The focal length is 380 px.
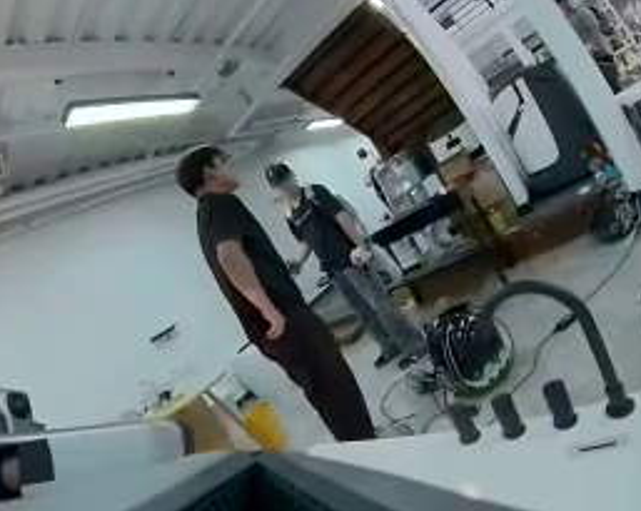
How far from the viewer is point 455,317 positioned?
1.824m

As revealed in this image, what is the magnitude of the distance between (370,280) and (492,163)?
5.877 ft

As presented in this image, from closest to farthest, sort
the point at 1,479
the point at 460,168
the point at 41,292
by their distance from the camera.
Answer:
the point at 1,479
the point at 41,292
the point at 460,168

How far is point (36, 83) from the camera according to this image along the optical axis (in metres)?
2.018

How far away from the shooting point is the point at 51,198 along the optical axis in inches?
106.21

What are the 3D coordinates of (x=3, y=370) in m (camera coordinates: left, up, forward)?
(2.474, -0.907, 2.246)

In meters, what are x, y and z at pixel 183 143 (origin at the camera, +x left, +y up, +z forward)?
(1.487, 1.264, 3.890)

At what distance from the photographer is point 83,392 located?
2.616m

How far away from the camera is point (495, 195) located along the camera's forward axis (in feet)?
11.022

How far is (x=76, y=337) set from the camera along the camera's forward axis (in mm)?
2747

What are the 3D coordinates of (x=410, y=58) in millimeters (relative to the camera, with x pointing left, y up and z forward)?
(-993, 2077, 3798)

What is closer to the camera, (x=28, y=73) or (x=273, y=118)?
(x=28, y=73)

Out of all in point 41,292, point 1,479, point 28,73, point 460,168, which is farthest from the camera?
point 460,168

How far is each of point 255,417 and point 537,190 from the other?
3145mm

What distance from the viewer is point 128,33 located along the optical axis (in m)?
2.276

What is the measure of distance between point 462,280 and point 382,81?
2.299m

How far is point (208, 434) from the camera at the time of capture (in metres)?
1.979

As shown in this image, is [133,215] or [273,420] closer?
[273,420]

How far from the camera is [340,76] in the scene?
400.8 cm

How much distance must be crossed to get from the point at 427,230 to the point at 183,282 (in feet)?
8.044

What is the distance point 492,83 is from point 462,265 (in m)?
1.879

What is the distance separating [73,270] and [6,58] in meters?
1.928

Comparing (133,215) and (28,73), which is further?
(133,215)
